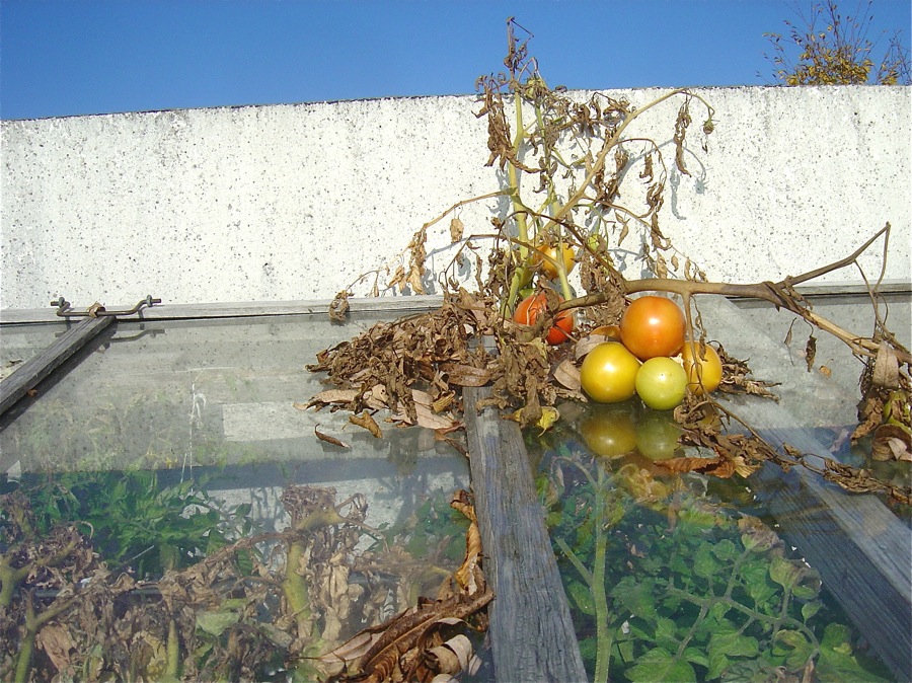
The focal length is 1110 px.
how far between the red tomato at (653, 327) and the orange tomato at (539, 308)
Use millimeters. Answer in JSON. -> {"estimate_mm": 142}
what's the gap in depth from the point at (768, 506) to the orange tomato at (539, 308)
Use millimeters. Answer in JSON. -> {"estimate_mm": 248}
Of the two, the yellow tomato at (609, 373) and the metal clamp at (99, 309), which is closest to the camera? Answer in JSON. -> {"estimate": "yellow tomato"}
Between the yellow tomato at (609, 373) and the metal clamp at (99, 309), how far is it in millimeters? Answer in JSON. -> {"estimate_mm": 695}
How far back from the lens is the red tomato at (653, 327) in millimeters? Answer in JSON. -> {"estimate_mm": 1038}
